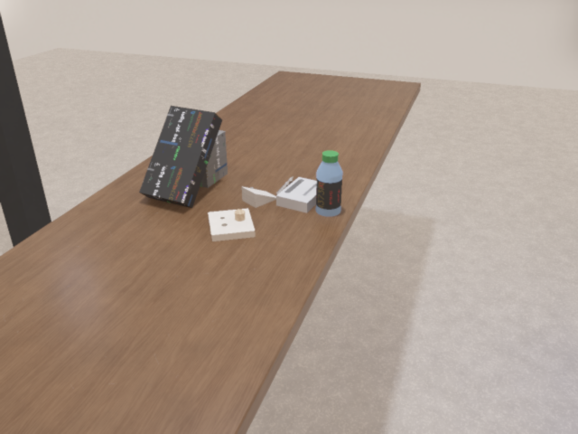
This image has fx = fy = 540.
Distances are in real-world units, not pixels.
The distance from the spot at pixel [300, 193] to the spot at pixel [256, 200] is 9 centimeters.
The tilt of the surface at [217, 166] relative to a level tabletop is 90 deg.
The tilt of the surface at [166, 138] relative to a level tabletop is 48 deg.
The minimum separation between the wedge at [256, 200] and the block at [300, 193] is 1 centimeter.
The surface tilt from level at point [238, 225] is 1 deg.
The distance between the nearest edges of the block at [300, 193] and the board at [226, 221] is 7 centimeters.
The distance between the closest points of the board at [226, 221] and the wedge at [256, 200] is 3 centimeters.
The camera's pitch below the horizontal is 29 deg.
